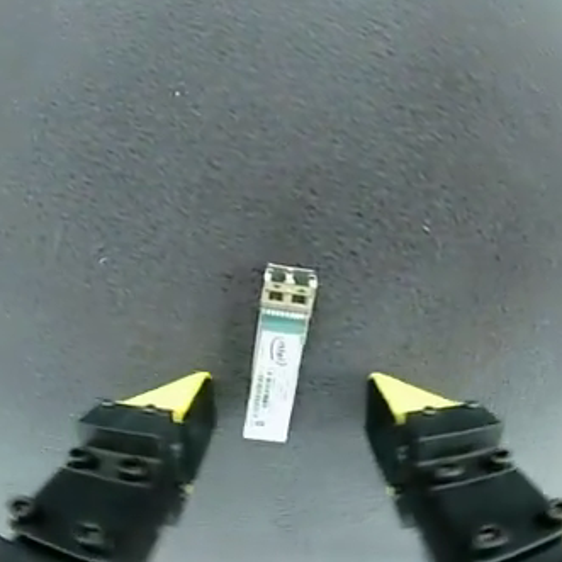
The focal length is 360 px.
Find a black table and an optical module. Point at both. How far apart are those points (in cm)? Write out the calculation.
Black table: at (240, 84), depth ≈ 9.7 cm
Optical module: at (275, 372), depth ≈ 9.8 cm
Offset in the image plane ≈ 8.5 cm
Depth offset = 9.8 - 9.7 = 0.1 cm
Total distance = √(offset in the image plane² + depth offset²) = √(8.5² + 0.1²) = 8.5 cm
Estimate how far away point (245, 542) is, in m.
0.12
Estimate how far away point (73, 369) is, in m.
0.10
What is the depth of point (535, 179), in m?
0.10
